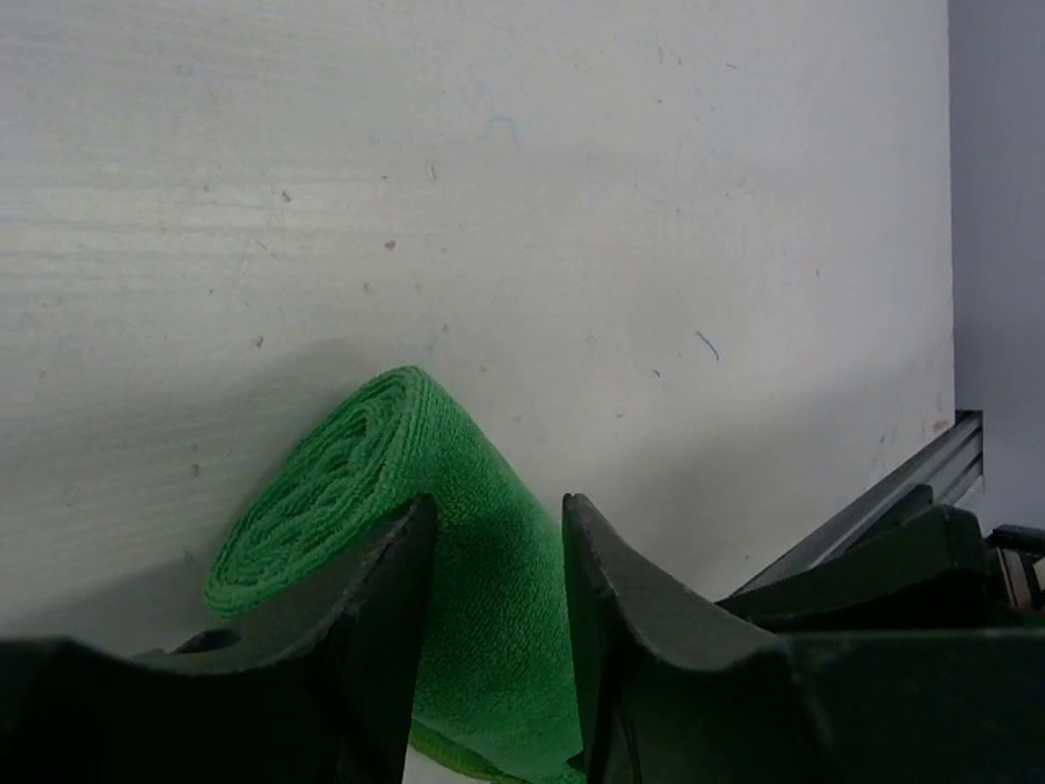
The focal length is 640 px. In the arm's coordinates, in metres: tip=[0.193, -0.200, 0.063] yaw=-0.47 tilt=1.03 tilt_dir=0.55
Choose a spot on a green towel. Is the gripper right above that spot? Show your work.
Green towel: pixel (495, 703)
Going straight down, the gripper lands at: (480, 498)
Gap right in the image ≈ 0.003 m
Gap up in the image ≈ -0.051 m
Image right, in the arm's axes = (cos(yaw), sin(yaw)) = (cos(-0.47), sin(-0.47)) = (0.892, -0.453)
Image up, in the arm's axes = (-sin(yaw), cos(yaw)) = (0.453, 0.892)
Move = gap right · image right + gap up · image up = 0.003 · (0.892, -0.453) + (-0.051) · (0.453, 0.892) = (-0.020, -0.047) m
New position = tip + move = (0.193, -0.200) + (-0.020, -0.047) = (0.173, -0.247) m
Length of the move = √((-0.020)² + (-0.047)²) = 0.051 m
Lined up (within 0.02 m)? 0.051 ≥ 0.02, so no
